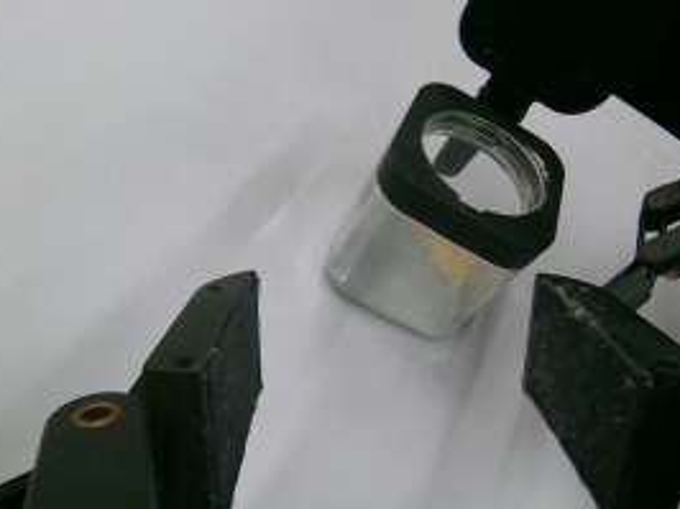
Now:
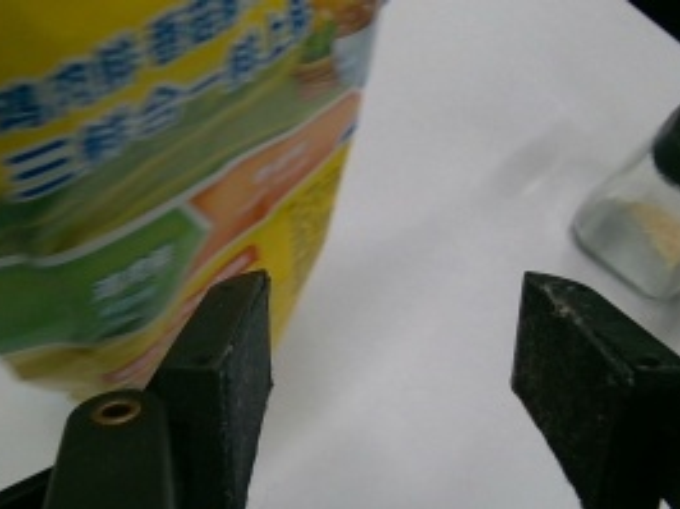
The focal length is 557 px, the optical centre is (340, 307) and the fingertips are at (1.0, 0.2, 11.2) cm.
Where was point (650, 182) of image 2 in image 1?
[394, 216]
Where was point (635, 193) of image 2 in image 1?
[385, 224]
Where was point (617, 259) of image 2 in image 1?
[386, 298]
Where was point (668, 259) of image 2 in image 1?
[453, 276]
